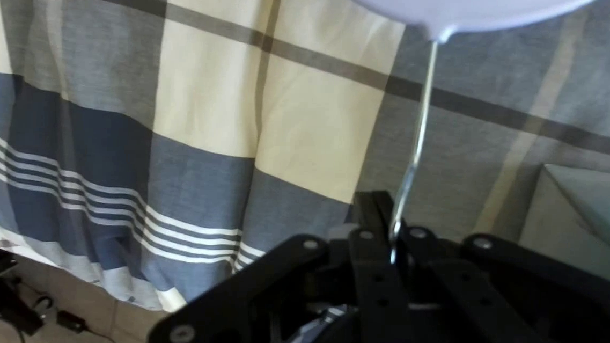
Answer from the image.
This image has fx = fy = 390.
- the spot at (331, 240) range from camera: 13.3 cm
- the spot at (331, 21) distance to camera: 21.3 cm
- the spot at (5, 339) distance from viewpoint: 165.0 cm
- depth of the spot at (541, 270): 10.8 cm
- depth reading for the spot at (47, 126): 29.9 cm
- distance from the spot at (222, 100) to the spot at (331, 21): 8.4 cm
